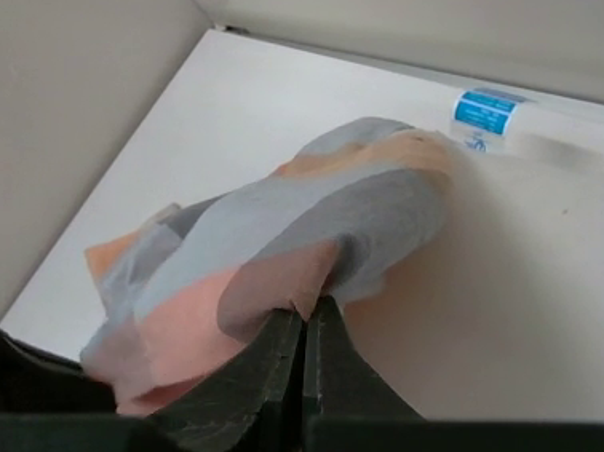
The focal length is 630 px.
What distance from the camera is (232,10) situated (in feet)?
2.617

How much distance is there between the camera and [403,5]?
57.4 cm

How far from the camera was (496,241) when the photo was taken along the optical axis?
0.320 m

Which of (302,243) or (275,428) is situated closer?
(275,428)

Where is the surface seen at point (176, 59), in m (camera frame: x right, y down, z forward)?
(-0.168, -0.224, 0.855)

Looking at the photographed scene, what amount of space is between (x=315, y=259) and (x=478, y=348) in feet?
0.562

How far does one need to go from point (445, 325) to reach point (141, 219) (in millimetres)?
514

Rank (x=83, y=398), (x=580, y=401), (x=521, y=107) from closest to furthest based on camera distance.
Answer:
1. (x=580, y=401)
2. (x=83, y=398)
3. (x=521, y=107)

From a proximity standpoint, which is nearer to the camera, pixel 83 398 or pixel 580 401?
pixel 580 401

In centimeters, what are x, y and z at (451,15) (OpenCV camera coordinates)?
(13.2, -18.5, 54.5)

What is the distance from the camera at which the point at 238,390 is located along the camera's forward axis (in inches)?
3.47

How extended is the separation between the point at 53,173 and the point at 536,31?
0.580m

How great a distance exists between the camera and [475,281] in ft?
1.024

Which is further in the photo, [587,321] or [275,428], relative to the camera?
[587,321]

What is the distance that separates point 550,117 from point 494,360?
32.2 centimetres

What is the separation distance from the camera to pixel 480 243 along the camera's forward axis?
32.4 centimetres

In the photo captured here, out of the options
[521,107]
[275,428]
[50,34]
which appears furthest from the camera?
[50,34]

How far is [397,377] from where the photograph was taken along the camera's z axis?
1.007ft

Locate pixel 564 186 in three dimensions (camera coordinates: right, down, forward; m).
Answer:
(0.142, -0.022, 0.331)

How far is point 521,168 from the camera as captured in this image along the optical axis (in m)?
0.355

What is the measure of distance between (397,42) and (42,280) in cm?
51.3

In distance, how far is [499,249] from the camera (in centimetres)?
31.6

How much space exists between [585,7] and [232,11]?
47.8 cm
